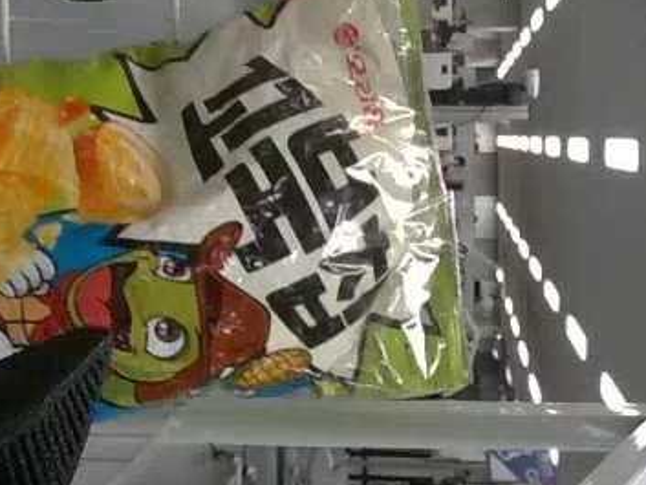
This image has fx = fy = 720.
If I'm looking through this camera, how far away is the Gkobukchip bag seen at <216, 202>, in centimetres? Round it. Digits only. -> 24
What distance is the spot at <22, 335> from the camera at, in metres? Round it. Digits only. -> 0.24
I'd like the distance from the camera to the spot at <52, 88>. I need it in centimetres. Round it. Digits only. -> 26
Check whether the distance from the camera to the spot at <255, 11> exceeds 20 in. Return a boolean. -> false
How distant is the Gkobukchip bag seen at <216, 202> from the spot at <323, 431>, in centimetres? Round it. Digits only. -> 12
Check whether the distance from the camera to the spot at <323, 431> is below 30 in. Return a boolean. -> true
